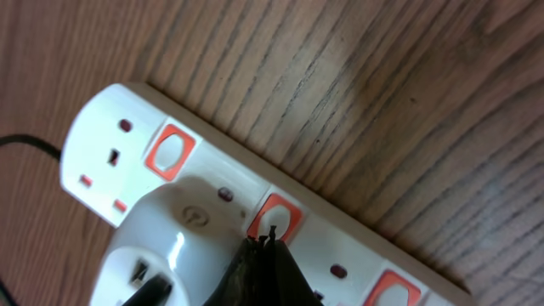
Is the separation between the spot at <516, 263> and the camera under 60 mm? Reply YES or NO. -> NO
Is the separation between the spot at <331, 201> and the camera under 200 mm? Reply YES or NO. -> YES
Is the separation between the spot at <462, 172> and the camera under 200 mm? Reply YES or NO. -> YES
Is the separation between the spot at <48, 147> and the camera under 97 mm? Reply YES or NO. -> NO
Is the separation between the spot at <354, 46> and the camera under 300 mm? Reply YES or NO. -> YES
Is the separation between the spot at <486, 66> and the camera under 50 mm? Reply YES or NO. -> NO
